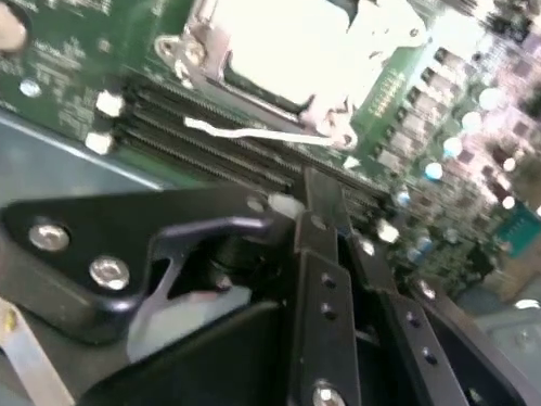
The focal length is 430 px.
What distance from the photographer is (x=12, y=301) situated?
7.1 centimetres

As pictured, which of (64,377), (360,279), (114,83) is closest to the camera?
(64,377)

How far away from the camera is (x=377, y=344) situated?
89 mm

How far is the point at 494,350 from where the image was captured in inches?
3.97

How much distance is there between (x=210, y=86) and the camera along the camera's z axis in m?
0.200

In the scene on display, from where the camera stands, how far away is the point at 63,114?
0.214 meters

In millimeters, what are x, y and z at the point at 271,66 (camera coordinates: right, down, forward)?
(1, -59, 190)

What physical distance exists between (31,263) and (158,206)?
0.032m

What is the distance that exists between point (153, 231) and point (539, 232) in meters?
0.213

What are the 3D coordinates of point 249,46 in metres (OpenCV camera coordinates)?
(-0.009, -0.067, 0.186)

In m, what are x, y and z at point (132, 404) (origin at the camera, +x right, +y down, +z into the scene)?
(-0.018, 0.027, 0.056)

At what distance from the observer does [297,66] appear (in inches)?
7.47

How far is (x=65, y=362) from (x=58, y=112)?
178 millimetres

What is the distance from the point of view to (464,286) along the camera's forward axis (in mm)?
252

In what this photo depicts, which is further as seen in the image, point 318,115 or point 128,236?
point 318,115

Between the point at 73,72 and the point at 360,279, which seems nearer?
the point at 360,279

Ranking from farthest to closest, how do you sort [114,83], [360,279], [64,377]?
[114,83]
[360,279]
[64,377]

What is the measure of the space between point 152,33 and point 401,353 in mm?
172

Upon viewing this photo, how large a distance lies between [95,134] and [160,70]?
4.2 centimetres

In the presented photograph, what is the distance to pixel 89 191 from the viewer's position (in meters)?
0.198

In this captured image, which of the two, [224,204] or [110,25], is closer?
[224,204]

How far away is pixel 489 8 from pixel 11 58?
0.212 meters

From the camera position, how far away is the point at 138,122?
21.0cm
